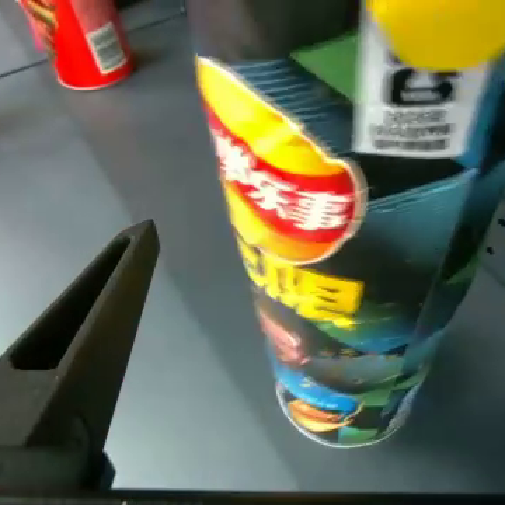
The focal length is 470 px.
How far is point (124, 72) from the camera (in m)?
0.39
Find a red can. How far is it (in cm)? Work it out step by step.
Location: (76, 25)
Endpoints: (45, 49), (120, 24)
Span in pixels = √((120 − 45)² + (49 − 24)²) = 79 px
Actual span ≈ 6.2 cm
Distance = focal length × actual span / span in pixels = 470 × 6.2 / 79 = 36.9 cm
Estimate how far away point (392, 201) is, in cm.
8.6
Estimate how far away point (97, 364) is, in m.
0.09
